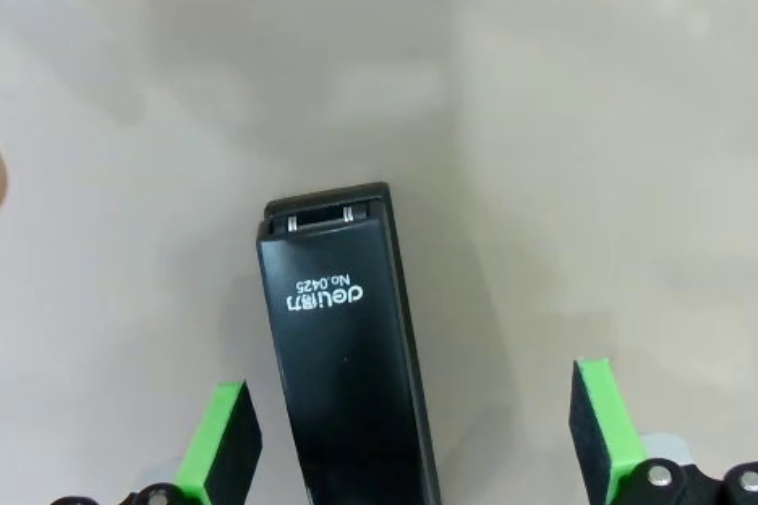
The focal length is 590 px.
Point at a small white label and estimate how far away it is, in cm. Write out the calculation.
Pixel: (331, 290)
Opposite edges: (287, 299), (359, 286)
Apparent span = sqrt((359 - 287)^2 + (299 - 286)^2) = 73 px
True span ≈ 1.5 cm
Depth = focal length * true span / apparent span = 590 * 1.5 / 73 = 12.1 cm
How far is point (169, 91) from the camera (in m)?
0.148
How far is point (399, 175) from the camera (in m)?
0.153
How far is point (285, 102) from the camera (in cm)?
14.9
